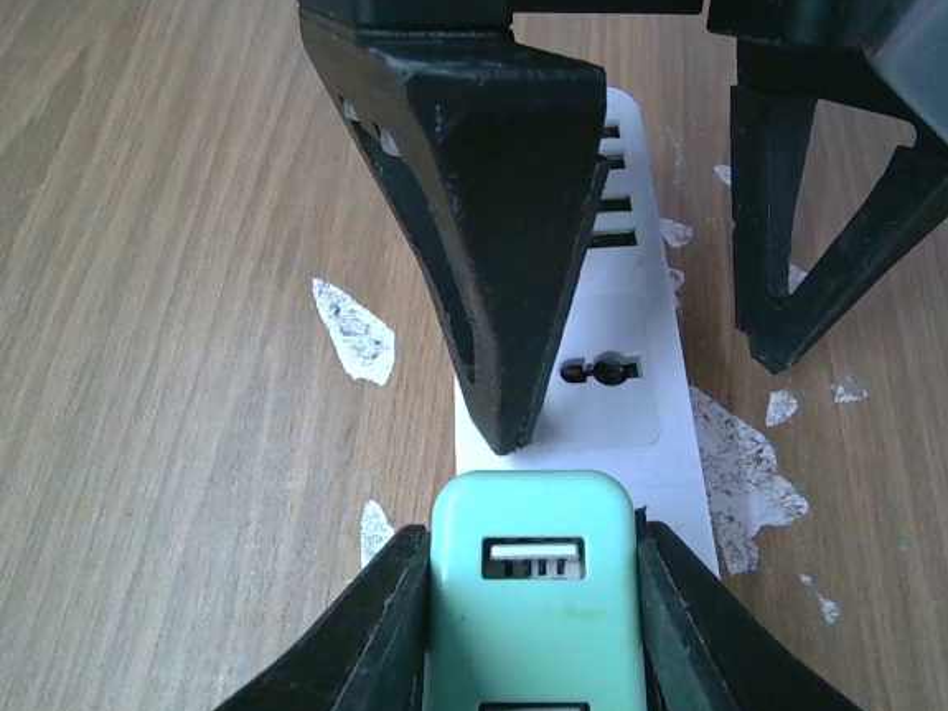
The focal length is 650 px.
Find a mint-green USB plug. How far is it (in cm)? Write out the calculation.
Pixel: (533, 650)
Opposite edges: (431, 602), (637, 602)
Apparent span = 637 - 431 = 206 px
Physical span ≈ 2.4 cm
Depth = focal length · physical span / apparent span = 650 · 2.4 / 206 = 7.6 cm
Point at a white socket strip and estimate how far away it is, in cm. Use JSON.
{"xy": [628, 431], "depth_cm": 12.9}
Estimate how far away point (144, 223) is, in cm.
18.7
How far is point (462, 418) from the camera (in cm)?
13.2
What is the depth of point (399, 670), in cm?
7.3
